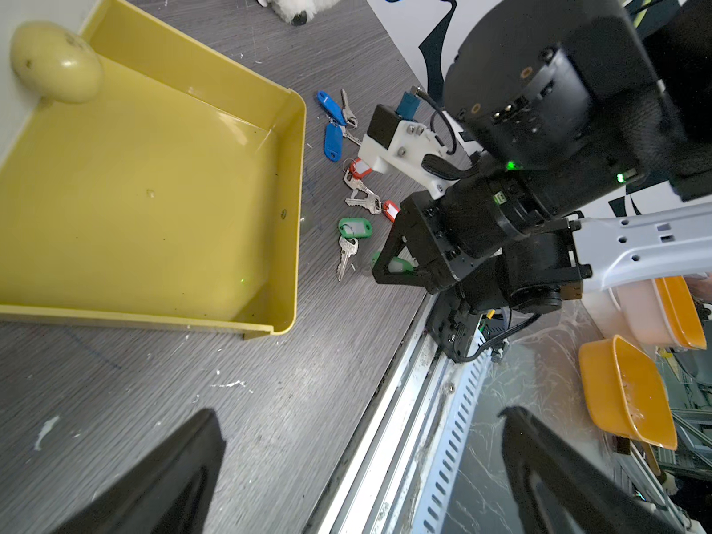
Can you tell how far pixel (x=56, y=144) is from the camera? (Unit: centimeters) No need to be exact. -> 20 cm
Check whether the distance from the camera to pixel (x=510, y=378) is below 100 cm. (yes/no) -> Yes
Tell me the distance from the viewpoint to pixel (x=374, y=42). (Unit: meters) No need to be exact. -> 0.47 m
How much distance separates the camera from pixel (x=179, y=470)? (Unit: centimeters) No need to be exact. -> 8 cm
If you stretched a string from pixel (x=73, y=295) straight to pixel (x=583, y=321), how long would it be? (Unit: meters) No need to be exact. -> 0.83 m
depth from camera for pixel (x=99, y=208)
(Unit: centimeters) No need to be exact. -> 21 cm
